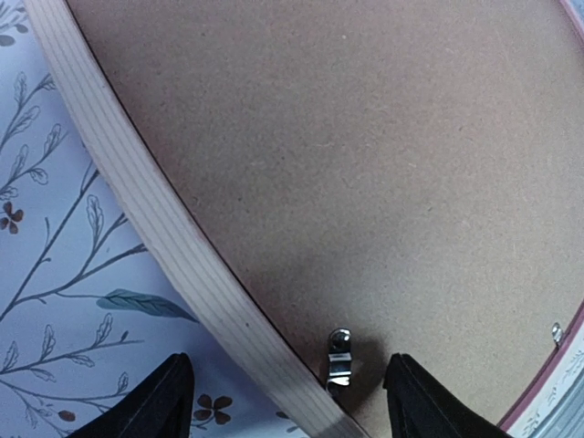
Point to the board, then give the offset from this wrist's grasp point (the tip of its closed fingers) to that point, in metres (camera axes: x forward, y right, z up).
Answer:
[364,165], offset (0.008, 0.025, 0.068)

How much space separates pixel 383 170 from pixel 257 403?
0.314 feet

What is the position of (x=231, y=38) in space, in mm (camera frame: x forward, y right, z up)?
(96, -20, 61)

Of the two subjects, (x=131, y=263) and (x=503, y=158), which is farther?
(x=503, y=158)

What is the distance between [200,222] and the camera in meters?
0.09

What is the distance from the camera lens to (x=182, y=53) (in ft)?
0.30

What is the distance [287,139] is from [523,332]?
14.3 cm

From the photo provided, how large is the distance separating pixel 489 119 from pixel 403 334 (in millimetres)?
99

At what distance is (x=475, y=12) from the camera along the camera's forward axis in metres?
0.12

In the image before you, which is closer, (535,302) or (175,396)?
(175,396)

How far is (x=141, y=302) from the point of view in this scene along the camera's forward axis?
93 millimetres

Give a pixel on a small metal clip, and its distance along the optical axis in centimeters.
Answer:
[340,355], 9.6 centimeters

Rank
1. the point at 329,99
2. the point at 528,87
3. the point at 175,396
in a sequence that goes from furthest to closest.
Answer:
the point at 528,87 → the point at 329,99 → the point at 175,396

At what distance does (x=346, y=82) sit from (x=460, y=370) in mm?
125

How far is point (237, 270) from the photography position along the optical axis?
92 millimetres

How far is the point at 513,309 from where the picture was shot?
11.4 cm

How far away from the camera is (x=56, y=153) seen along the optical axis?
8.7 cm

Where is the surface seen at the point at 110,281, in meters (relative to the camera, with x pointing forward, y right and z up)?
(0.091, -0.060, -0.022)

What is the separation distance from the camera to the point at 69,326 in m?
0.09
